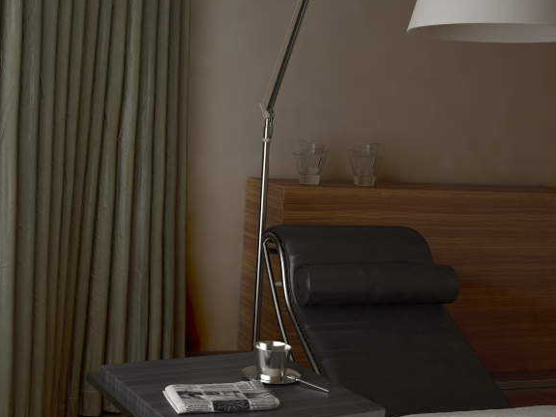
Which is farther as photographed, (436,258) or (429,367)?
(436,258)

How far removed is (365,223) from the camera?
369 centimetres

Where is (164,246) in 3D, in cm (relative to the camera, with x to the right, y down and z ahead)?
(-46, 15, 347)

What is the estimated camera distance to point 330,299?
2800mm

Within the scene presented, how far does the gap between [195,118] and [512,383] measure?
1.88 metres

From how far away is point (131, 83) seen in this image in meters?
3.16

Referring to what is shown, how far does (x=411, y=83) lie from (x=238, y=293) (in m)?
1.32

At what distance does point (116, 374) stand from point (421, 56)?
2628mm

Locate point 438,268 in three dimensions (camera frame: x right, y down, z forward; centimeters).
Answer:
(54, 20, 298)

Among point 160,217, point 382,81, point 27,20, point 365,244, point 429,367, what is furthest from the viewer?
point 382,81

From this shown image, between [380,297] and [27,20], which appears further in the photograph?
[380,297]

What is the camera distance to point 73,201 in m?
2.95

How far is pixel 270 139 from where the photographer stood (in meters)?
3.18

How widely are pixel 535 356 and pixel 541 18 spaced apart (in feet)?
8.18

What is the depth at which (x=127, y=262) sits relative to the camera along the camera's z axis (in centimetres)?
324

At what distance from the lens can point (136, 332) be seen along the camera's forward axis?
335 cm

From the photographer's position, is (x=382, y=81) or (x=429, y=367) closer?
(x=429, y=367)

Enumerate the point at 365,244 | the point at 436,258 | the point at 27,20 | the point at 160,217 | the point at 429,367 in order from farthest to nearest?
the point at 436,258
the point at 160,217
the point at 365,244
the point at 429,367
the point at 27,20

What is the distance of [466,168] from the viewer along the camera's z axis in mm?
4388

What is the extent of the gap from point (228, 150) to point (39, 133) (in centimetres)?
134

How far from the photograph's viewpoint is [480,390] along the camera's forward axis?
275 centimetres

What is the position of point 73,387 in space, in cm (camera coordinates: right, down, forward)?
(-75, 65, 312)

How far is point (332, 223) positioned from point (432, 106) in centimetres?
101
